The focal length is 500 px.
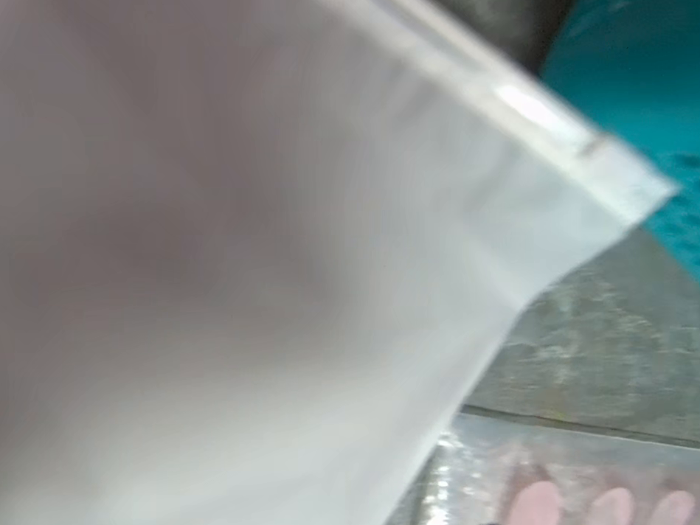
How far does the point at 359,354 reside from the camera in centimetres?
14.9

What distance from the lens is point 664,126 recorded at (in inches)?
5.01

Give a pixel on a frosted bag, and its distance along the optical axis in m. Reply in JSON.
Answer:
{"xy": [125, 217], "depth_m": 0.114}

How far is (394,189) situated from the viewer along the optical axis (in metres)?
0.147

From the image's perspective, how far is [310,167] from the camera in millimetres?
135

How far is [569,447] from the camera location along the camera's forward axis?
0.636 ft

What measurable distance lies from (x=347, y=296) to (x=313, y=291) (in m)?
0.011

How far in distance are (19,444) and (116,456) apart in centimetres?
2.2

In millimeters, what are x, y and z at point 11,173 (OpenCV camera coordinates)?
(-75, -18, 102)

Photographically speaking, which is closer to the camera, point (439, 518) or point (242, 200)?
point (242, 200)

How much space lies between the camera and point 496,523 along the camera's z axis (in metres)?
0.183

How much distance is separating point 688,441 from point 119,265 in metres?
0.240

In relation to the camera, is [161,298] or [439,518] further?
[439,518]

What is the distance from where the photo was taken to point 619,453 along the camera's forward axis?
207 mm

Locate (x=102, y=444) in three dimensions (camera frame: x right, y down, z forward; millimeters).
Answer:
(-62, 43, 117)

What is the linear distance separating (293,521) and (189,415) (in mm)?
46

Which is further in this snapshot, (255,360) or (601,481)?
(601,481)

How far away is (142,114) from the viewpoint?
0.114 meters
